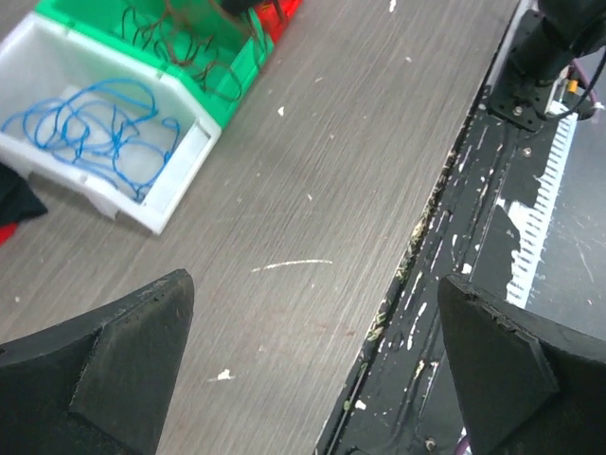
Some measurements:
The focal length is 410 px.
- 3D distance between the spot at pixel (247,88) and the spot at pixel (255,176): 9 cm.
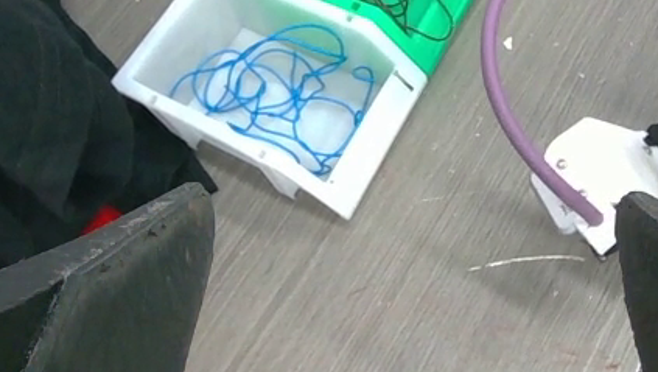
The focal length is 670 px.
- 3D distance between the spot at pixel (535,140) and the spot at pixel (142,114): 30 cm.
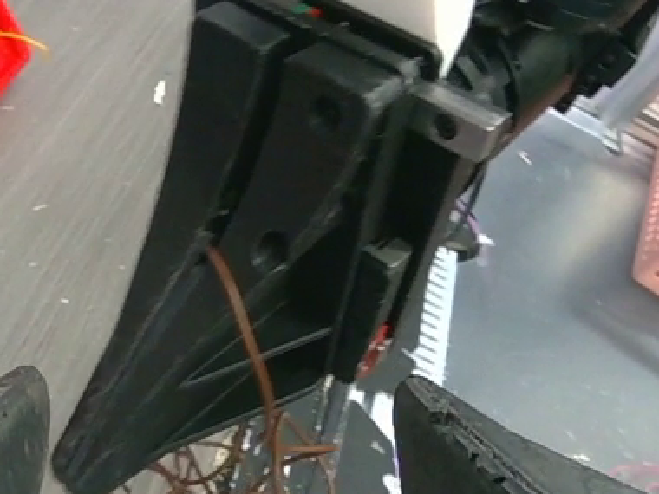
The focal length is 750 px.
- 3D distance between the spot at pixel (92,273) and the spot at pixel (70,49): 22 cm.
